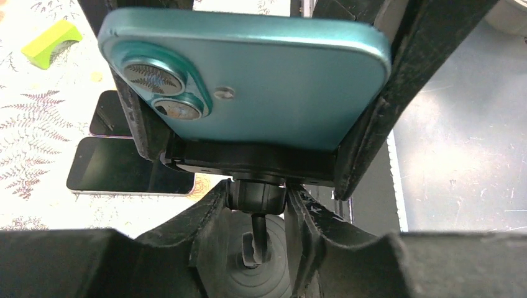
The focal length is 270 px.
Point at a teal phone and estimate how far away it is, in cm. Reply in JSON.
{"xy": [246, 77], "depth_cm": 6.9}
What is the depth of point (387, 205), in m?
0.330
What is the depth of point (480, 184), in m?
0.354
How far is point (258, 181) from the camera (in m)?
0.118
